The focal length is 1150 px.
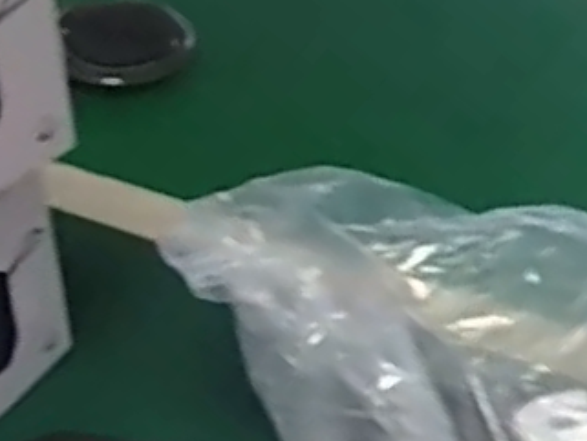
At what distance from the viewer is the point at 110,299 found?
518mm

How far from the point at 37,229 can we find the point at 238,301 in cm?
10.7

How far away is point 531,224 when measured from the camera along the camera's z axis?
42.3 centimetres

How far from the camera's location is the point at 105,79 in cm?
68.7

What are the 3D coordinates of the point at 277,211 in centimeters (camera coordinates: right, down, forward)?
(-0.6, -0.3, 44.0)

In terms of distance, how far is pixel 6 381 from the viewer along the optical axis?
1.560 feet

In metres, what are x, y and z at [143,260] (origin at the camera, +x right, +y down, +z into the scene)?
(-0.069, 0.018, 0.523)

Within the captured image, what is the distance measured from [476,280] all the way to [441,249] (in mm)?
17

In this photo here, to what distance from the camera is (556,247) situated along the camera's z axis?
421mm

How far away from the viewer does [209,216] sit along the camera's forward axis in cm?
43.7

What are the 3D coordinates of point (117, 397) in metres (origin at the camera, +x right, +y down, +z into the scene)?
(-0.080, 0.081, 0.519)

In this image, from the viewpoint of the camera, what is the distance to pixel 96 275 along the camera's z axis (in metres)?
0.51

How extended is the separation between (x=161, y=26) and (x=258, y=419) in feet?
0.92

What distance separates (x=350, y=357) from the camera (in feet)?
1.21

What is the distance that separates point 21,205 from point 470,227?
0.564ft

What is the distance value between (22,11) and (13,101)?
0.03 metres

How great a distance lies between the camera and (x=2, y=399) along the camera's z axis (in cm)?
47.8

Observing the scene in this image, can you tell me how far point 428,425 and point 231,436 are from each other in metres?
0.21
